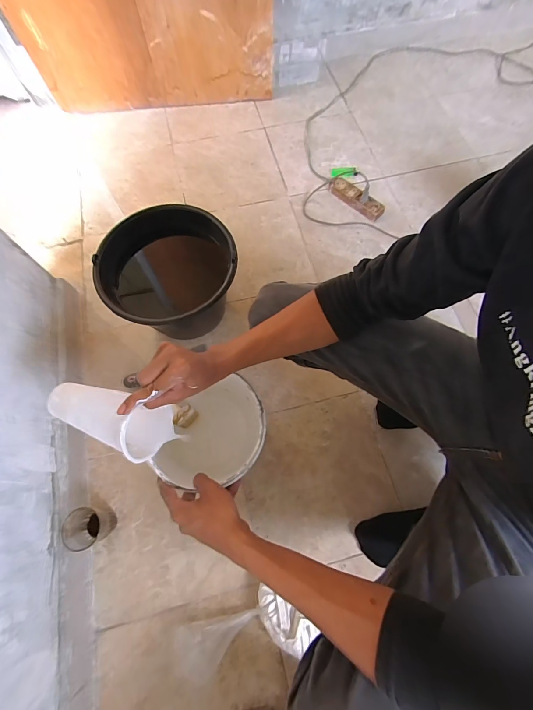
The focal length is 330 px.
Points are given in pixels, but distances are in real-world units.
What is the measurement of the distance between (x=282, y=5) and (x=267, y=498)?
53.88 inches

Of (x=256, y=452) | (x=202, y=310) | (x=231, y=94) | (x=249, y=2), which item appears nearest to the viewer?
(x=256, y=452)

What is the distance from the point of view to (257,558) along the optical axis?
1.145 ft

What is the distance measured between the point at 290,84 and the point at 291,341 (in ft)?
3.572

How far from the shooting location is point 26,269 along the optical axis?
652mm

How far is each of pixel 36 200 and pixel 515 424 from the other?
1.226m

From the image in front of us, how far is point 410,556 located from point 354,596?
0.397 ft

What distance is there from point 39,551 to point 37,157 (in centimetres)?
111.9

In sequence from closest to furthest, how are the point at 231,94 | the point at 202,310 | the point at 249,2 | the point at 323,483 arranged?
the point at 202,310 < the point at 323,483 < the point at 249,2 < the point at 231,94

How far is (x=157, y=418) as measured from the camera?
1.554 ft

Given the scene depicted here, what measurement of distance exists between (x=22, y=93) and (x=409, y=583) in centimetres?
166.7

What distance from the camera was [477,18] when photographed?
42.02 inches

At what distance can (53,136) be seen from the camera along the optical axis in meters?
1.014

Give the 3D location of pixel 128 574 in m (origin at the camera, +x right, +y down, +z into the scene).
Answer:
(-0.251, 0.400, 0.612)

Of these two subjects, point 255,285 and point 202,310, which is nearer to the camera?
point 202,310

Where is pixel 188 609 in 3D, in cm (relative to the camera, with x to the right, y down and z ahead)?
(-14.0, 45.4, 60.0)

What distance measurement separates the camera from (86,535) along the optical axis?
60.8cm

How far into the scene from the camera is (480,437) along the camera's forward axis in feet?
1.414

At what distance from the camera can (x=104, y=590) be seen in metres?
0.602

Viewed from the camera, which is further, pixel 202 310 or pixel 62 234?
pixel 62 234

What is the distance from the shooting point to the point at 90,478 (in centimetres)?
67.1

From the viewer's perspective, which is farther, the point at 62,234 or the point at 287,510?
the point at 62,234

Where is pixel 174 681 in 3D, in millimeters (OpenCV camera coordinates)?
(-151, 539, 557)
